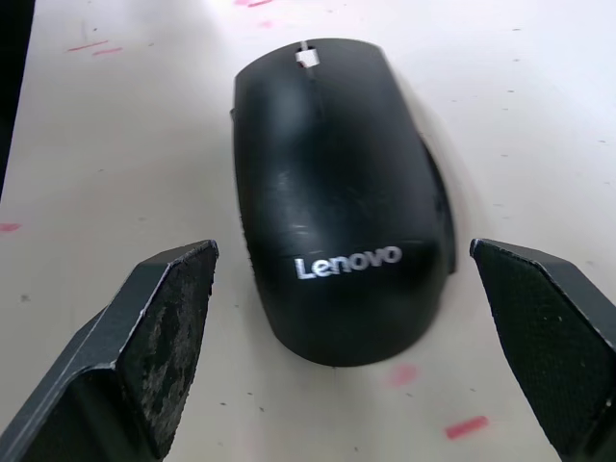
| which farther the spot at pixel column 75, row 368 vs the spot at pixel column 365, row 269 | The spot at pixel column 365, row 269 |
| depth to the spot at pixel column 246, row 90 | 14 cm |
| the spot at pixel column 267, row 346 distance from lens | 11 cm |
| the spot at pixel column 177, row 257 depth from viewpoint | 8 cm |
| the spot at pixel column 382, row 441 or the spot at pixel column 453, row 200 in front | The spot at pixel column 382, row 441 |
